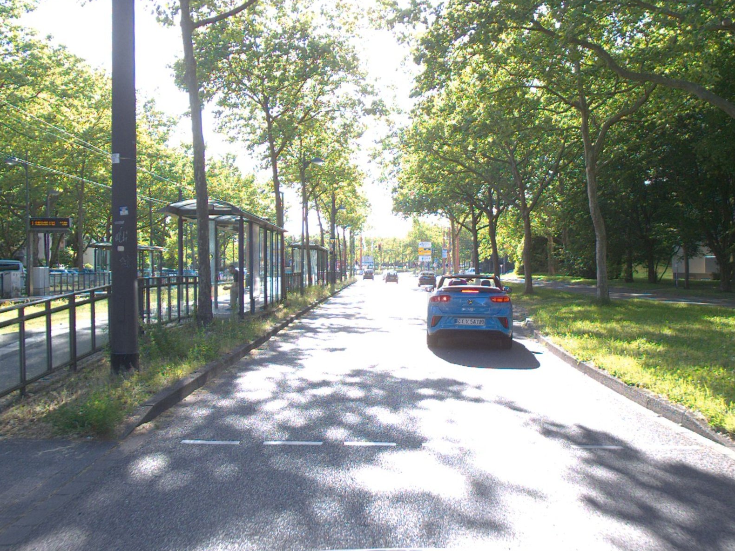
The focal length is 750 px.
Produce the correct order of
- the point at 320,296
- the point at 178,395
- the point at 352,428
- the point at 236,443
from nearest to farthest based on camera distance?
the point at 236,443 < the point at 352,428 < the point at 178,395 < the point at 320,296

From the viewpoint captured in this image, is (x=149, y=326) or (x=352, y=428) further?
(x=149, y=326)

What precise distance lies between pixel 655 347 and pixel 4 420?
10055 millimetres

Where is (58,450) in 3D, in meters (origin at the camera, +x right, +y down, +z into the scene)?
(-2.56, 1.38, 6.30)

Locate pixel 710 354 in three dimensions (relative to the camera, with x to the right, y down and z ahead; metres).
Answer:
(5.56, 1.22, 12.05)

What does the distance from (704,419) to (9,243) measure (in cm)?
8216

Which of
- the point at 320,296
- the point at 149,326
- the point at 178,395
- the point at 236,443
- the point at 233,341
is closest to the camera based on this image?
the point at 236,443

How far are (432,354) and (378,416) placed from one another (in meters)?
6.35

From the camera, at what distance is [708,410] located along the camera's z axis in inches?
303

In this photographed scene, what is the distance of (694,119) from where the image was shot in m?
35.4

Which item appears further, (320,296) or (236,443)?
(320,296)

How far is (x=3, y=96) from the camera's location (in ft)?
82.9

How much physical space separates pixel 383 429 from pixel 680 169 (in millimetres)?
38411

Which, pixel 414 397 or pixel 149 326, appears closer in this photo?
pixel 414 397

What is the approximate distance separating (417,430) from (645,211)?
45.4 metres

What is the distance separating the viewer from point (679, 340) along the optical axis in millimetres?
14715

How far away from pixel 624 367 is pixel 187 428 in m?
6.28

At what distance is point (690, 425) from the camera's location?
7.74 m

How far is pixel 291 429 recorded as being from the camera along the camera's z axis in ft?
23.4

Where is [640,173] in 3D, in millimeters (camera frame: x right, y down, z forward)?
(15264, -5418, 41679)

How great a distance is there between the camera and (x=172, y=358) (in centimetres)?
1094

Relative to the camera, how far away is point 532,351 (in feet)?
48.5

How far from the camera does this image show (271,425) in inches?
293
